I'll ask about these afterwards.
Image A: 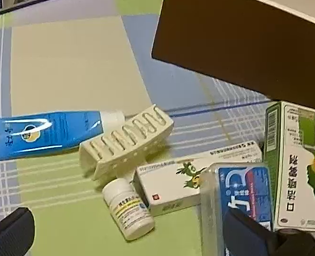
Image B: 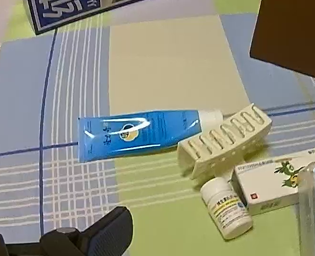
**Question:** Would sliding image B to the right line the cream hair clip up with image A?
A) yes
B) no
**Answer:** B)

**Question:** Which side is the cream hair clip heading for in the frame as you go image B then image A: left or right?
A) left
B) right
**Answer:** A)

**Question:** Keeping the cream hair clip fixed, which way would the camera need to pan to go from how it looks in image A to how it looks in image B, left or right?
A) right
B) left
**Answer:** B)

